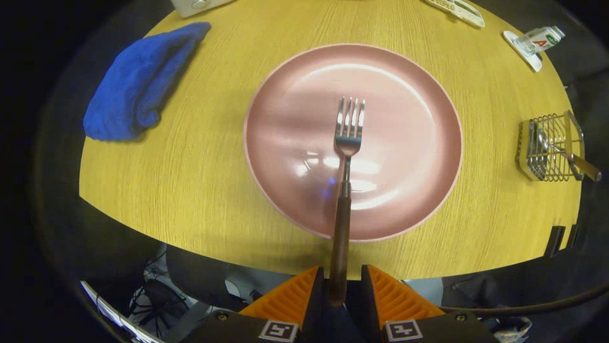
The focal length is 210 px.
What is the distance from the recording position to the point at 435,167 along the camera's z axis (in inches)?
6.65

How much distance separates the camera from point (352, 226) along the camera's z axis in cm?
16.1

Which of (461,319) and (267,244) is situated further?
(267,244)

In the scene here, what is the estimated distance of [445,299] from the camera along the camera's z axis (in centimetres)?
81.6

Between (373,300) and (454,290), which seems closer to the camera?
(373,300)

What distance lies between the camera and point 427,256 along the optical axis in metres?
0.174

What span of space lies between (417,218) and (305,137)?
4.91 inches

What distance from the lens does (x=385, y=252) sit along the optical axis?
0.175 m

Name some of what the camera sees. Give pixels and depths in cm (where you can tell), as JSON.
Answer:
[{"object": "crumpled blue cloth", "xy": [139, 86]}, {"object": "wire cutlery holder", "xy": [549, 148]}, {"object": "small white bottle", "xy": [538, 41]}, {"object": "fork", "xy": [346, 166], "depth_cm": 17.1}, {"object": "plate", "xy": [418, 140], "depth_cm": 17.6}]

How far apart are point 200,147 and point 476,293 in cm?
163.7

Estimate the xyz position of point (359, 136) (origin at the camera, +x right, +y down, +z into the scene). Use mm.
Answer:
(47, -36, 176)

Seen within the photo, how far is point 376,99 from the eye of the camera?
0.182 metres

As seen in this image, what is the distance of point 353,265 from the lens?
0.573ft

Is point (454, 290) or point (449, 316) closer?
point (449, 316)

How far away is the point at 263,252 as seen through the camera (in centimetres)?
17.7

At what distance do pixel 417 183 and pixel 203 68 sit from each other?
0.275 meters

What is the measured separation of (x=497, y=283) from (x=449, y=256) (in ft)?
4.247

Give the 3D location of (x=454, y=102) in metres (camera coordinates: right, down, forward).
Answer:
(0.171, -0.100, 0.191)
